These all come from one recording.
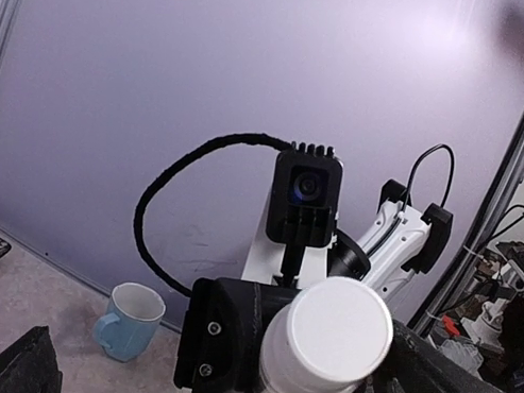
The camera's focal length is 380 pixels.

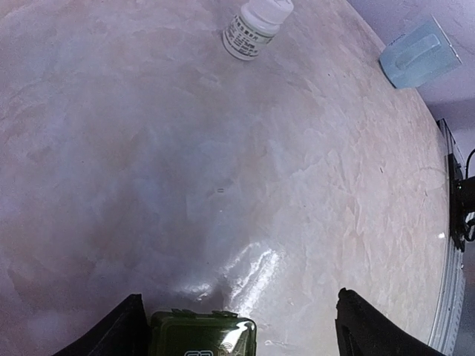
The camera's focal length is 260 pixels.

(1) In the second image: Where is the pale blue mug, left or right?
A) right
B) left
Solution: A
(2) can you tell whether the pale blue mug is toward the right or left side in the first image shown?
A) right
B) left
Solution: B
